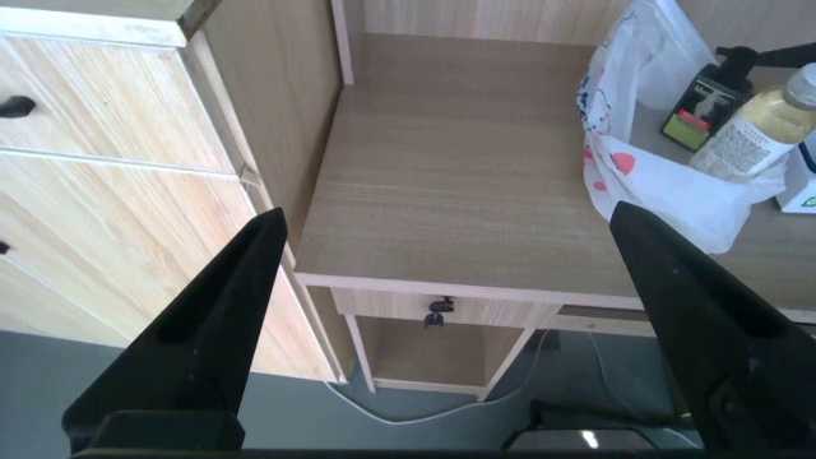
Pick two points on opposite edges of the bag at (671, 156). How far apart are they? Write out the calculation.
Actual size ≈ 27.6 cm
Edges: (597, 50), (732, 242)
Size in pixels = √((732 - 597)² + (242 - 50)²) = 235 px
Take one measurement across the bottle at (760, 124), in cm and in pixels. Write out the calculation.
Actual size ≈ 6.6 cm
Edges: (744, 104), (784, 154)
Size in pixels = √((784 - 744)² + (154 - 104)²) = 64 px
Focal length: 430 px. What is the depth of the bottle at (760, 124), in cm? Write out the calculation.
Distance from the camera = focal length × actual size / size in pixels = 430 × 6.6 / 64 = 44.3 cm
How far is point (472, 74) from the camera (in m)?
0.65
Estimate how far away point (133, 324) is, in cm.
82.5
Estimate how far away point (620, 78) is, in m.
0.51
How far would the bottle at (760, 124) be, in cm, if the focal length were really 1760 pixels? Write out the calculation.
Distance from the camera = focal length × actual size / size in pixels = 1760 × 6.6 / 64 = 181.5 cm
